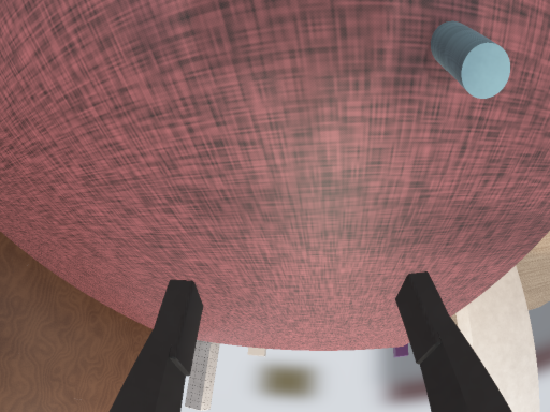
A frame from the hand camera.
Question: The surface at (x=30, y=279) is it farther from camera than the cylinder seen at (x=471, y=59)? (Y/N)
Answer: Y.

Question: The surface at (x=478, y=240) is it farther from camera than the surface at (x=193, y=84)? (Y/N)
Answer: Y.

Question: The surface at (x=26, y=357) is it farther from camera than the surface at (x=308, y=179)? (Y/N)
Answer: Y.

Question: need distance the surface at (x=478, y=240) to the cylinder seen at (x=471, y=59)
I need it in centimeters.
Answer: 18.0 cm.

Question: What's the range from the camera to the surface at (x=245, y=163) in centimeters?
Answer: 13.5 cm.

Question: how far away is the surface at (x=406, y=195) from the camera in this shot
I need it in centimeters.
Answer: 14.1 cm.

